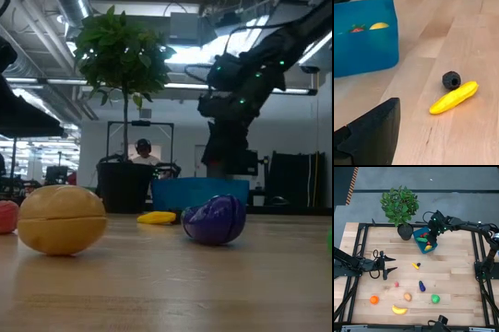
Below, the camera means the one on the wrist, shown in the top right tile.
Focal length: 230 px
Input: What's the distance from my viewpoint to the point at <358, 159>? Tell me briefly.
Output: Its depth is about 6.4 cm.
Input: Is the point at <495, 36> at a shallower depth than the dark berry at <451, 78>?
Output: No
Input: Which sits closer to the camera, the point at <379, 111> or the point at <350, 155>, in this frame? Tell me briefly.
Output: The nearer one is the point at <350, 155>.
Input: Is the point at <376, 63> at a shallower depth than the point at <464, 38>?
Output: Yes
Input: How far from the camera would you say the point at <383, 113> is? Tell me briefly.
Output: 8.8 cm or so.
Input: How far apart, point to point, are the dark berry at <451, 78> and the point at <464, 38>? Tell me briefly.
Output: I'd say 13.7 cm.
